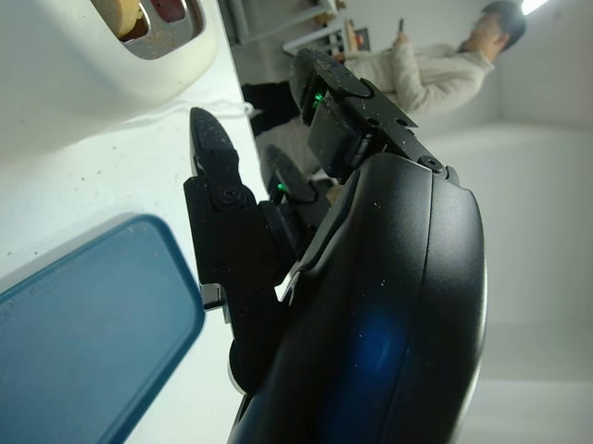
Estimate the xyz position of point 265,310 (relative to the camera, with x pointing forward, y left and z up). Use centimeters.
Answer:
(7.2, 0.5, -2.4)

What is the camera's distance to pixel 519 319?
3.14 meters

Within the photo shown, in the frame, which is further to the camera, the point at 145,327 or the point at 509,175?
the point at 509,175

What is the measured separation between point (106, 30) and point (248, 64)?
8.736 feet

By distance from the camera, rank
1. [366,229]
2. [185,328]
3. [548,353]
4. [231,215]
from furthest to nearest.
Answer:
[548,353] > [185,328] > [231,215] > [366,229]

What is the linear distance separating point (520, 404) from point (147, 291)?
359.0cm

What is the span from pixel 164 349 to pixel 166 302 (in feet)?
0.15

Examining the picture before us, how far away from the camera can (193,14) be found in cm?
16.5

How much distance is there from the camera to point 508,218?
297.4cm

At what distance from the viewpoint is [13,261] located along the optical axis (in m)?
0.19

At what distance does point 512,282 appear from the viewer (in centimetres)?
308.6

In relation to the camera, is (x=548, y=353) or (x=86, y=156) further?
(x=548, y=353)

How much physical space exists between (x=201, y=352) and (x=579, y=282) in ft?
13.57

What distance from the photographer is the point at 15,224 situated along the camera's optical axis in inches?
7.52

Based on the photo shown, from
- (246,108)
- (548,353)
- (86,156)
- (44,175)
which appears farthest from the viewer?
(548,353)

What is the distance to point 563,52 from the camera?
260.1 centimetres

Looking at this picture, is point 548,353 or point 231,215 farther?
point 548,353

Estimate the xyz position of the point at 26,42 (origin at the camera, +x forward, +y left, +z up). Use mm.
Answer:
(95, 92, 62)

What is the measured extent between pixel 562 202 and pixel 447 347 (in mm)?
3938

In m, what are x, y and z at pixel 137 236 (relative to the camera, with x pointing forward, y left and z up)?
(0.279, 0.150, -0.019)

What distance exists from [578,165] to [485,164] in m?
0.86

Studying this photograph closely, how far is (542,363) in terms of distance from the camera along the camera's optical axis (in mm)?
2735

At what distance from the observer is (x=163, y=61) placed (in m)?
0.13
